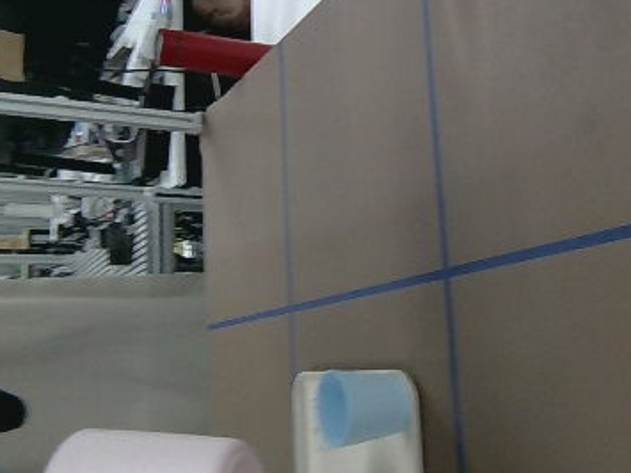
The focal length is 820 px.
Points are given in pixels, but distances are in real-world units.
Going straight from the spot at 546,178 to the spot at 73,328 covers 154 cm.
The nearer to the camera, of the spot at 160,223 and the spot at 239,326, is the spot at 239,326.
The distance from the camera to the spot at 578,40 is 63 cm.
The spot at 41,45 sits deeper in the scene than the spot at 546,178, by 160 cm.
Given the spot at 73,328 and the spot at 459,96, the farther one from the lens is the spot at 73,328.
